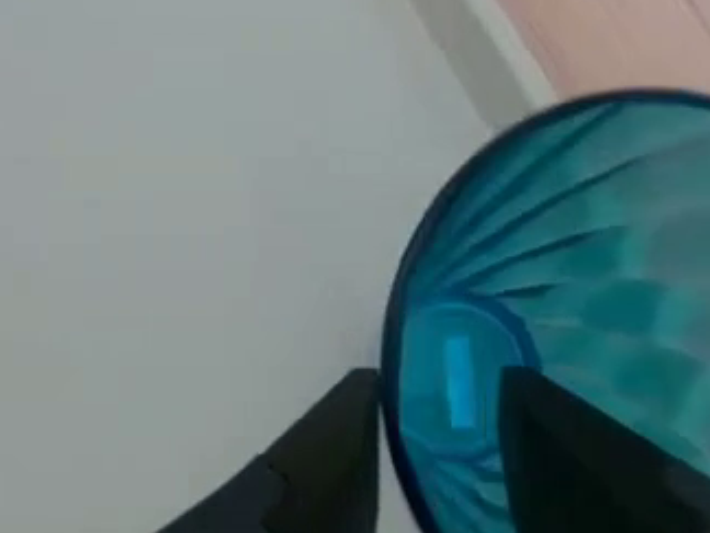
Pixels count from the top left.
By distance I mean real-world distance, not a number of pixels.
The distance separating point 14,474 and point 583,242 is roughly 9.1 in.
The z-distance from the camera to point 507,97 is 10.6 in.
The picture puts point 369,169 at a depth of 10.7 in.
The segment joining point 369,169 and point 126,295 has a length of 4.1 in.
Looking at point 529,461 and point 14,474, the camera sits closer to point 529,461.
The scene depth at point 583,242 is 4.6 in.
